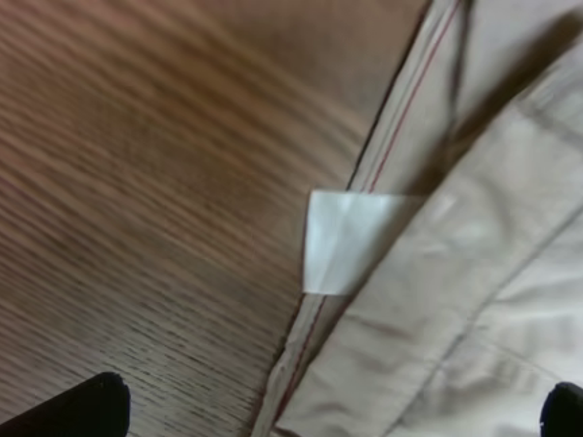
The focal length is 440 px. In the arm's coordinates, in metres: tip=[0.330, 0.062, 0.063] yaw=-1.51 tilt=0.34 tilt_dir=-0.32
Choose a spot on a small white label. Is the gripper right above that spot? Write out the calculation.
Small white label: pixel (343, 239)
Where the gripper would land: (311, 309)
Error right in the picture ≈ 0.011 m
Error up in the picture ≈ 0.026 m
Picture right, in the arm's axes = (cos(yaw), sin(yaw)) = (cos(-1.51), sin(-1.51)) = (0.061, -0.998)
Picture up, in the arm's axes = (-sin(yaw), cos(yaw)) = (0.998, 0.061)
Move = error right · picture right + error up · picture up = 0.011 · (0.061, -0.998) + 0.026 · (0.998, 0.061) = (0.027, -0.009) m
Goal = tip + move = (0.330, 0.062) + (0.027, -0.009) = (0.357, 0.053) m
Length of the move = √(0.027² + (-0.009)²) = 0.028 m
Lined up (within 0.02 m)? 0.028 ≥ 0.02, so no
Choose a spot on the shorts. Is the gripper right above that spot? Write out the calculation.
Shorts: pixel (553, 256)
Where the gripper would land: (311, 309)
Error right in the picture ≈ 0.094 m
Error up in the picture ≈ 0.019 m
Picture right, in the arm's axes = (cos(yaw), sin(yaw)) = (cos(-1.51), sin(-1.51)) = (0.061, -0.998)
Picture up, in the arm's axes = (-sin(yaw), cos(yaw)) = (0.998, 0.061)
Move = error right · picture right + error up · picture up = 0.094 · (0.061, -0.998) + 0.019 · (0.998, 0.061) = (0.025, -0.093) m
Goal = tip + move = (0.330, 0.062) + (0.025, -0.093) = (0.355, -0.031) m
Length of the move = √(0.025² + (-0.093)²) = 0.096 m
Lined up (within 0.02 m)? 0.096 ≥ 0.02, so no
